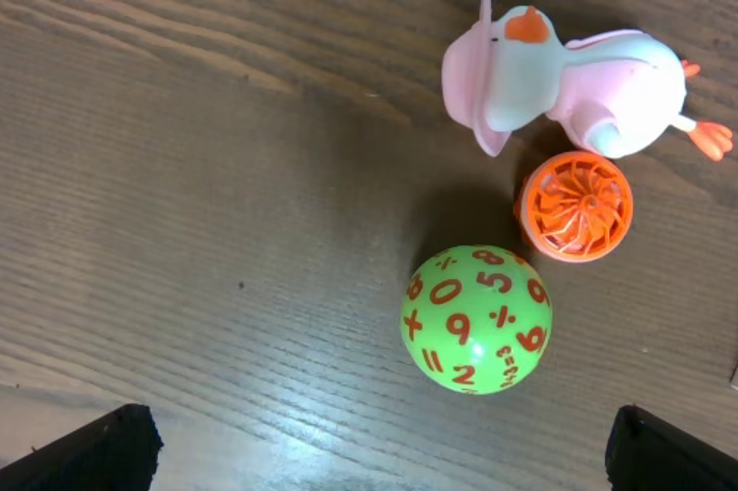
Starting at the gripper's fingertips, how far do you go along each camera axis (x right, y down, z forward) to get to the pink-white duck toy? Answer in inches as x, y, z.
(3.8, -4.3, 4.0)

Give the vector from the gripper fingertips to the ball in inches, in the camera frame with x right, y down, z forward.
(1.6, -0.7, 3.4)

